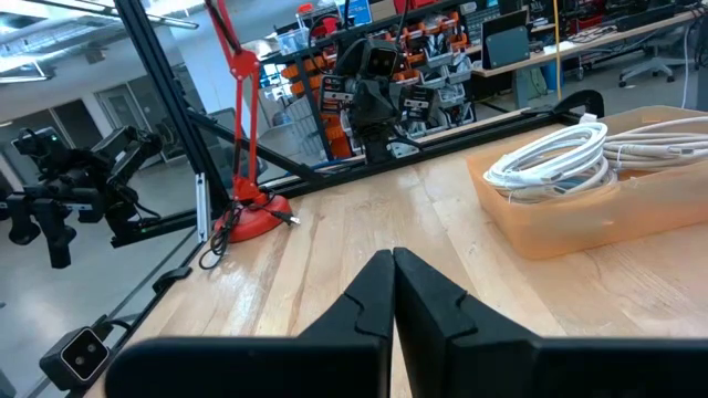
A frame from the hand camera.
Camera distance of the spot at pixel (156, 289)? ~569 mm
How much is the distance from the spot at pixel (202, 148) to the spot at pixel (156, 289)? ~307 mm
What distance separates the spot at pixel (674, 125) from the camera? ~392 mm
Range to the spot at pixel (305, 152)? ~3421 mm
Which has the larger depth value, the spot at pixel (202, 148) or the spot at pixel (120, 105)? The spot at pixel (120, 105)
